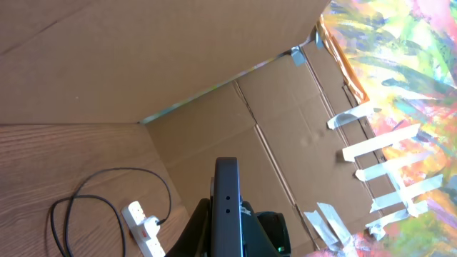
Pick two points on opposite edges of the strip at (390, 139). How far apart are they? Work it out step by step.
True size ≈ 31.3 cm
Edges: (343, 156), (417, 130)
Size in pixels = √((417 - 343)² + (156 - 130)²) = 78 px
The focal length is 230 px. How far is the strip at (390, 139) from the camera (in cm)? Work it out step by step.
Depth = focal length × true size / size in pixels = 230 × 31.3 / 78 = 92.3 cm
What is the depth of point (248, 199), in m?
0.988
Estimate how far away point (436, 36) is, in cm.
91.8
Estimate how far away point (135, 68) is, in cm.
46.3
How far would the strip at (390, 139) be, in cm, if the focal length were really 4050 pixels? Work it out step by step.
Depth = focal length × true size / size in pixels = 4050 × 31.3 / 78 = 1625.2 cm
